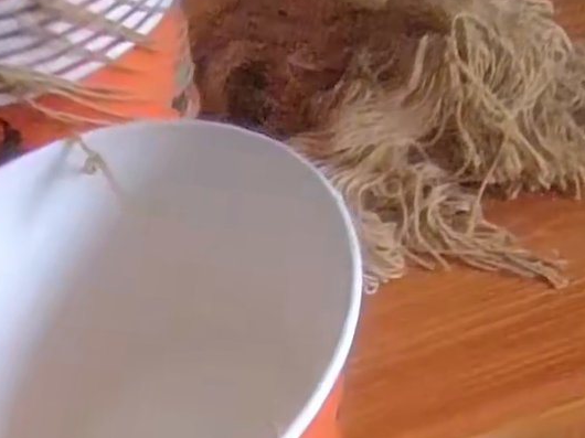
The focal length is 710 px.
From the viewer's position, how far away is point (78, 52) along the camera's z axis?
1.000ft

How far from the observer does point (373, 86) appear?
1.236ft

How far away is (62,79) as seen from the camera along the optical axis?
12.06 inches

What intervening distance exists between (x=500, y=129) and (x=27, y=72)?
9.29 inches

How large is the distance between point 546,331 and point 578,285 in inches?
1.32

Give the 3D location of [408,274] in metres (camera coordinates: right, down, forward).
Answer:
(0.063, 0.030, 0.375)

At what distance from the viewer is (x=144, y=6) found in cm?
32.3

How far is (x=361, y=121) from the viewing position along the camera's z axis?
0.373m

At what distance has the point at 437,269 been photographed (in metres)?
0.377

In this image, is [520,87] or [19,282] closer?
[19,282]

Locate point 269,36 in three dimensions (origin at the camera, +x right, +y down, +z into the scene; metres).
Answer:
(-0.013, -0.108, 0.428)

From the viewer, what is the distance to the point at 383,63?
381mm

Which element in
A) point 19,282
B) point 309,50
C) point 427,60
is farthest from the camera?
point 309,50

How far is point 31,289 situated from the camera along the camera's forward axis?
0.288 meters

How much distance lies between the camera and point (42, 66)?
0.299m

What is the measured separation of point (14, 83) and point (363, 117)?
168 mm

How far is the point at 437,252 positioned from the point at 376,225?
0.037 m

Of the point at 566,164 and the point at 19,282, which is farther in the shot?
the point at 566,164

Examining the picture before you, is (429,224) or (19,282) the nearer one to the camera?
(19,282)

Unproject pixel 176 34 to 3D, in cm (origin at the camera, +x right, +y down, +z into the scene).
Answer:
(-5.9, -9.4, 37.4)

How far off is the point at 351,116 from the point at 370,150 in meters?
0.020

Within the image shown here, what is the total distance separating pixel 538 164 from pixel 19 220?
0.883ft

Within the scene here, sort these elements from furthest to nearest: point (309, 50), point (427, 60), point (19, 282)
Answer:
1. point (309, 50)
2. point (427, 60)
3. point (19, 282)
